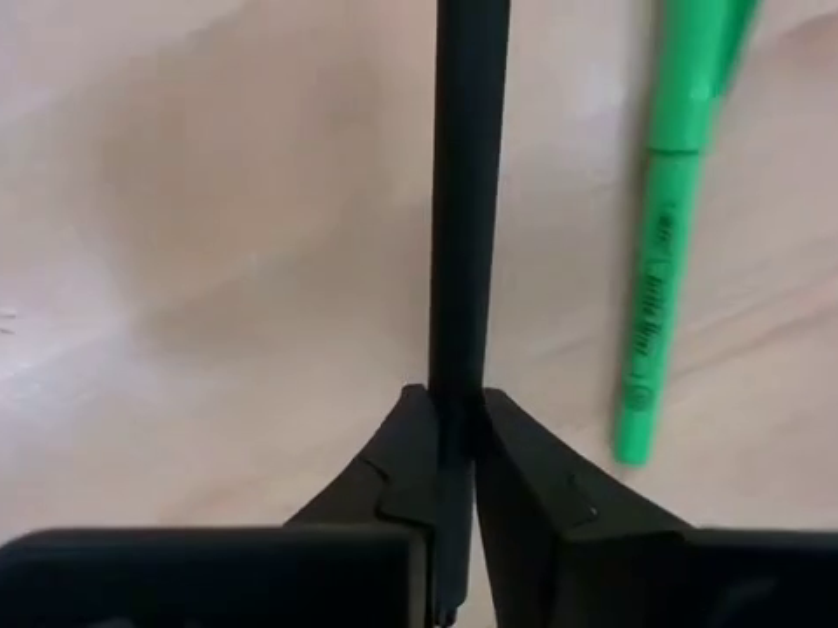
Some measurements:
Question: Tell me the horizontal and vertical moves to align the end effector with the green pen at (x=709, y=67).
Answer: Move 4.5 cm right and 6.4 cm up.

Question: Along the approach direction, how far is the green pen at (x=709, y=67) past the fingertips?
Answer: Around 1.8 cm forward.

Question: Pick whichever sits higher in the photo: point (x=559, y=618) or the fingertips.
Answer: The fingertips are higher in the photo.

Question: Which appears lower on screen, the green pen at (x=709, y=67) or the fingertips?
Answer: In the shot, the fingertips appear lower than the green pen at (x=709, y=67).

